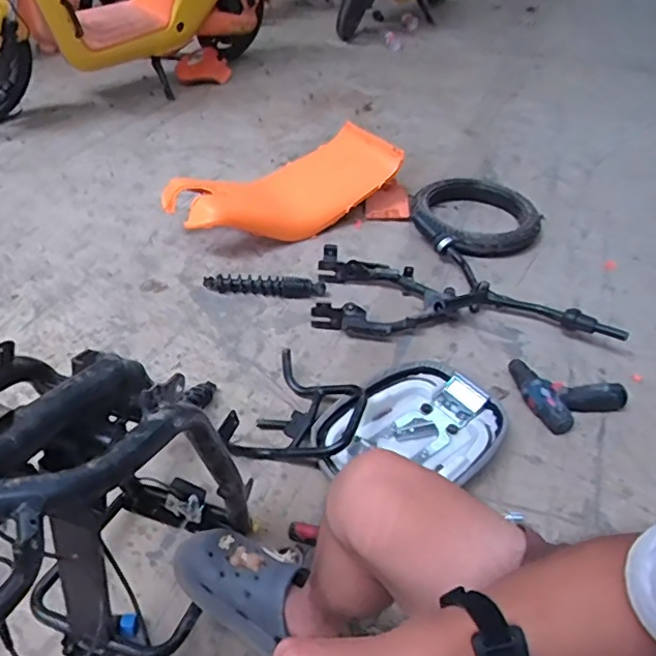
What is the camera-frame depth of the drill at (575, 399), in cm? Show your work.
Opposite edges: (508, 369), (627, 399)
Actual size across the line of sight ≈ 25.6 cm
Size in pixels = √((627 - 508)² + (399 - 369)²) = 123 px
Focal length ≈ 590 px
Distance from the camera = focal length × actual size / size in pixels = 590 × 25.6 / 123 = 122.8 cm
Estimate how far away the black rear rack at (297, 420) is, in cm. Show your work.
Opposite edges: (231, 410), (325, 460)
Actual size across the line of sight ≈ 19.5 cm
Size in pixels = √((325 - 231)² + (460 - 410)²) = 106 px
Distance from the camera = focal length × actual size / size in pixels = 590 × 19.5 / 106 = 108.5 cm
